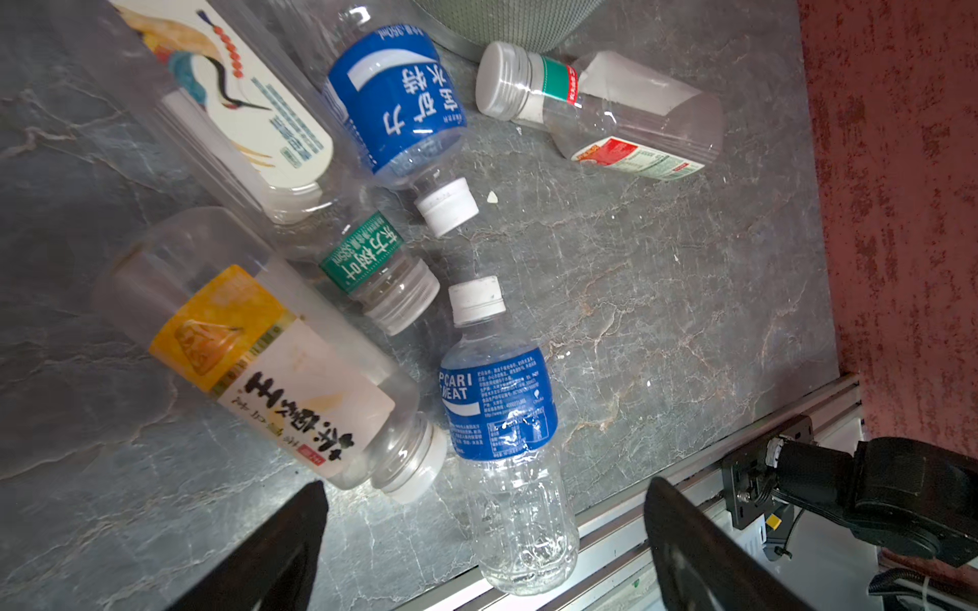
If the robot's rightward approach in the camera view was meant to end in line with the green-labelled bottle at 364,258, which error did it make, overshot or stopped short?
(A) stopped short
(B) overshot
(B)
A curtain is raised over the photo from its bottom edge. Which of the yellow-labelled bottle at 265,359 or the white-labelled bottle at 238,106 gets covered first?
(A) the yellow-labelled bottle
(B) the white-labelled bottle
(A)
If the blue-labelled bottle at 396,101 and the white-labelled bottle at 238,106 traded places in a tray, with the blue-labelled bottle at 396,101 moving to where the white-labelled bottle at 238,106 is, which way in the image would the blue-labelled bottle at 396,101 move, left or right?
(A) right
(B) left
(B)
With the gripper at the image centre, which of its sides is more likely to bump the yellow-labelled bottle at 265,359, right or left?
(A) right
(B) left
(B)
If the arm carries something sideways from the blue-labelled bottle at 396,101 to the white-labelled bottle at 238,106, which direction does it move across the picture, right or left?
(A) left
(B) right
(A)
